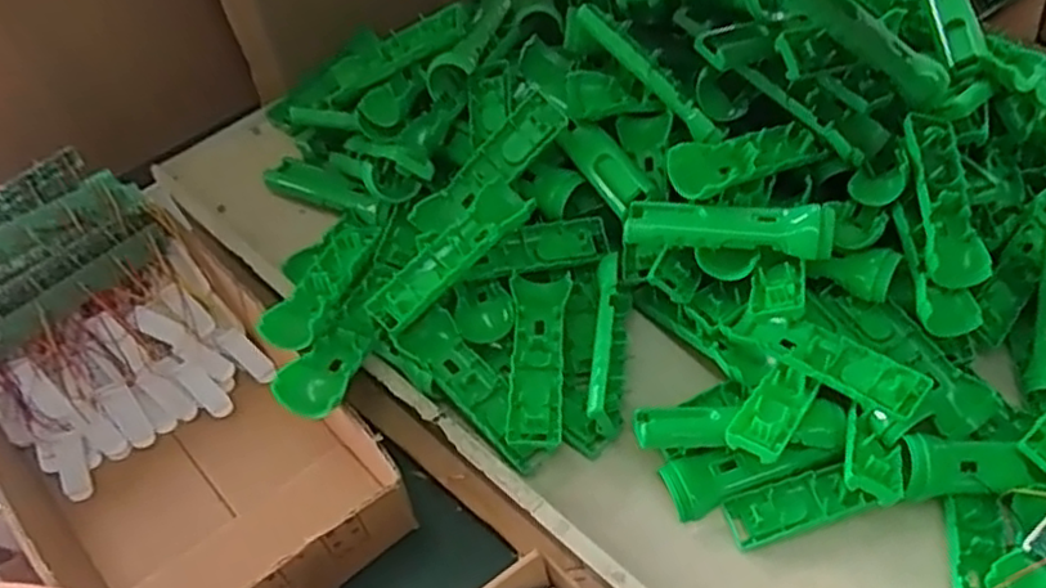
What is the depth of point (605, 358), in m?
0.666
